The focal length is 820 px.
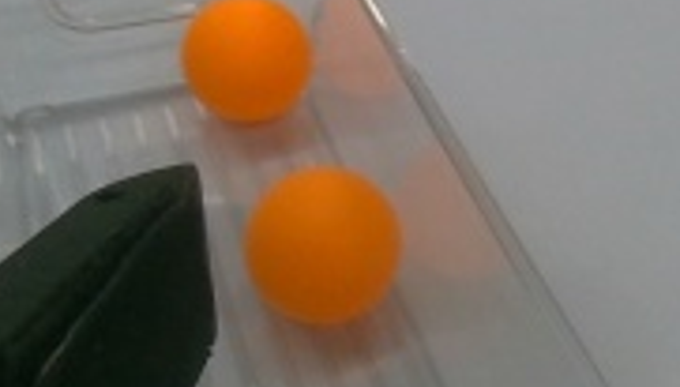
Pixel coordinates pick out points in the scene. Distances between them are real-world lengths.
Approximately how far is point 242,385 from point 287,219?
1.90 inches

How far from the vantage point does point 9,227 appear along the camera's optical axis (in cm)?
25.2

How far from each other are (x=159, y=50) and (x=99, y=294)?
0.783 feet

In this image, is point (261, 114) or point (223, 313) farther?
point (261, 114)

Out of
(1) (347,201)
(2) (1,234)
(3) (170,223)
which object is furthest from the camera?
(2) (1,234)

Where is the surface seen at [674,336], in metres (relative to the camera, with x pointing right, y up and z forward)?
(0.097, -0.042, 0.226)

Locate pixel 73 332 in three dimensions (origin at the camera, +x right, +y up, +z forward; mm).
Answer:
(-21, -11, 71)

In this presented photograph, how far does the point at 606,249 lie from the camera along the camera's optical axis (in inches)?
9.69

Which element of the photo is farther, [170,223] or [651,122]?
[651,122]

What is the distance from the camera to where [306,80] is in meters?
0.265

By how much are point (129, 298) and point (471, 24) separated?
0.261 meters

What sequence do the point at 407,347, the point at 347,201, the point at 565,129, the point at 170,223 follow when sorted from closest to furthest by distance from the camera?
the point at 170,223, the point at 347,201, the point at 407,347, the point at 565,129

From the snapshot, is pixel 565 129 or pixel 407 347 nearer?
pixel 407 347

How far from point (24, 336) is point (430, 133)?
124mm

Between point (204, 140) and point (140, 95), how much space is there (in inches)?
1.21

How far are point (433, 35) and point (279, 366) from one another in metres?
0.149

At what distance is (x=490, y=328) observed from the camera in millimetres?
228

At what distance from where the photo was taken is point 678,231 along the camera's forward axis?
0.822 feet

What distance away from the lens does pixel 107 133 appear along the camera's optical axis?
27.6 centimetres

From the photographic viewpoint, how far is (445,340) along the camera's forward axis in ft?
0.742

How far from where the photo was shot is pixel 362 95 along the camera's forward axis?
0.953 ft

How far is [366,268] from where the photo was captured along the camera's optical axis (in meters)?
0.202

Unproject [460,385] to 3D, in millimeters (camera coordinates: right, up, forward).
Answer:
(32, -51, 218)
